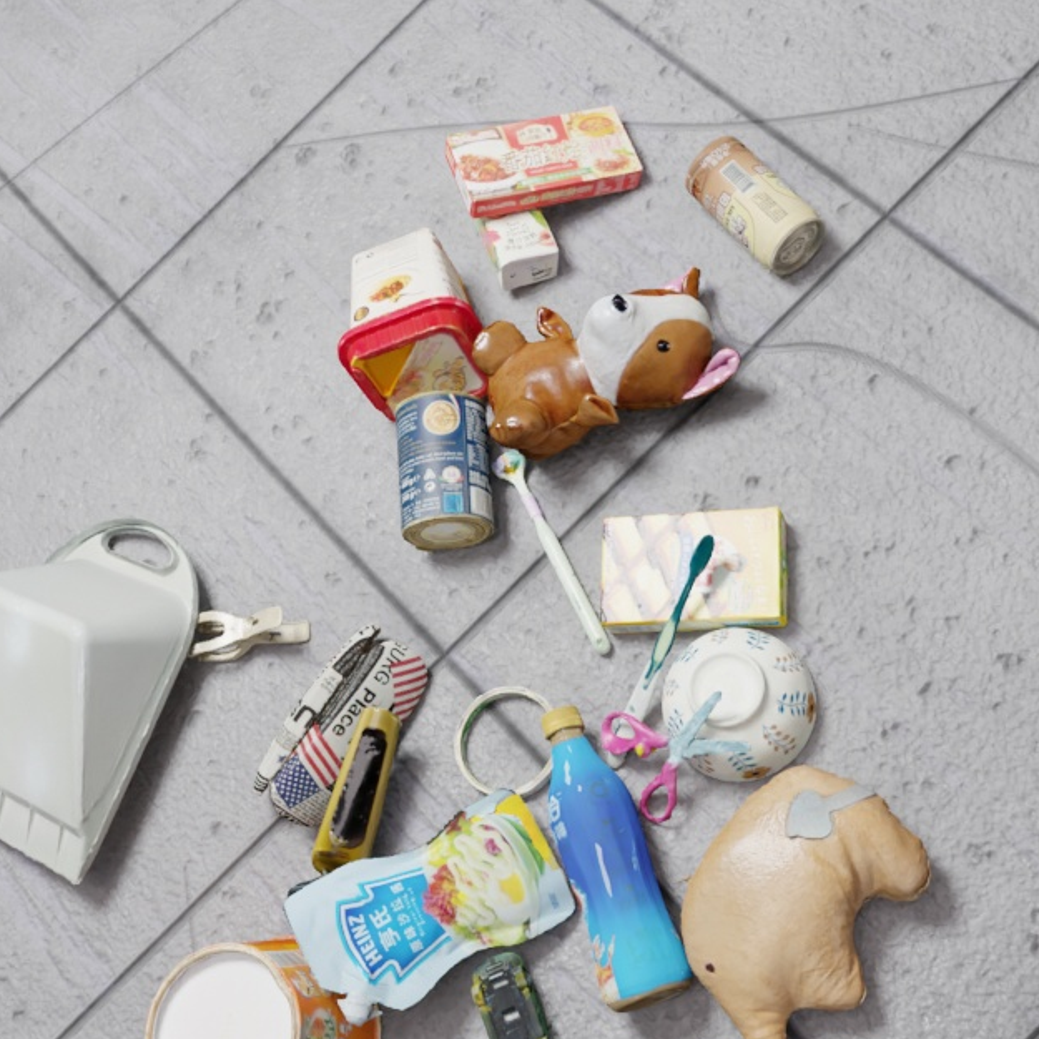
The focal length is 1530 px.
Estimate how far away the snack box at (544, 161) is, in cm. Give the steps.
Edges: (454, 180), (634, 144)
Real size ≈ 15.4 cm
Size in the image = sqrt((634 - 454)^2 + (180 - 144)^2) = 184 px
Distance = focal length * real size / size in the image = 1530 * 15.4 / 184 = 128.1 cm
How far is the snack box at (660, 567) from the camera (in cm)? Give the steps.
Edges: (600, 573), (786, 566)
Real size ≈ 14.1 cm
Size in the image = sqrt((786 - 600)^2 + (573 - 566)^2) = 186 px
Distance = focal length * real size / size in the image = 1530 * 14.1 / 186 = 116.0 cm
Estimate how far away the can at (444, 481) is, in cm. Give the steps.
Edges: (438, 392), (450, 549)
Real size ≈ 12.7 cm
Size in the image = sqrt((450 - 438)^2 + (549 - 392)^2) = 157 px
Distance = focal length * real size / size in the image = 1530 * 12.7 / 157 = 123.8 cm
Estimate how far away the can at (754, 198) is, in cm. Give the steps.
Edges: (700, 152), (811, 260)
Real size ≈ 12.5 cm
Size in the image = sqrt((811 - 700)^2 + (260 - 152)^2) = 155 px
Distance = focal length * real size / size in the image = 1530 * 12.5 / 155 = 123.4 cm
